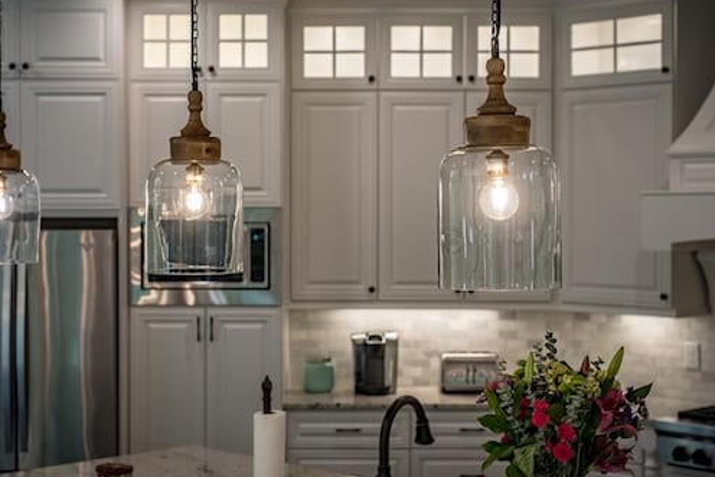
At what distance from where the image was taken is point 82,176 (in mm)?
5429

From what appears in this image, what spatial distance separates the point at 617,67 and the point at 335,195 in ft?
4.45

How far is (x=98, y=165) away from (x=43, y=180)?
24cm

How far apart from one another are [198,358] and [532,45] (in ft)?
6.68

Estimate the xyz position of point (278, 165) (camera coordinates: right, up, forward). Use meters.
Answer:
(-0.34, 0.32, 5.54)

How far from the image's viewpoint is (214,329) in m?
5.54

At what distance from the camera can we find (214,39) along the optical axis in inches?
219

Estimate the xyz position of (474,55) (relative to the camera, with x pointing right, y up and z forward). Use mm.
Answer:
(525, 818, 5755)

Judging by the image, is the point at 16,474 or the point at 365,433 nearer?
the point at 16,474

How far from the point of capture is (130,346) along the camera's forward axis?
552cm

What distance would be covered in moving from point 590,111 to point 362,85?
1012mm

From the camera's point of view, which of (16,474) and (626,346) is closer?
(16,474)

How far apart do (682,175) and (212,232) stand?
2.90m

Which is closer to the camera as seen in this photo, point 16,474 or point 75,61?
point 16,474

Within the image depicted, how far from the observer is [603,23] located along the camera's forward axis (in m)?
5.61

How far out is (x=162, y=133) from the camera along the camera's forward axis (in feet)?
18.1

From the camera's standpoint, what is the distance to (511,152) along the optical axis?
2225mm

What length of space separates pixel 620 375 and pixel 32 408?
259 cm

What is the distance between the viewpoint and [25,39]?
5.42 meters

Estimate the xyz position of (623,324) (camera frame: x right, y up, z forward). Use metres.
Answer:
(1.20, -0.39, 5.85)

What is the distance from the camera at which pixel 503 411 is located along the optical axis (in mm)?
2914
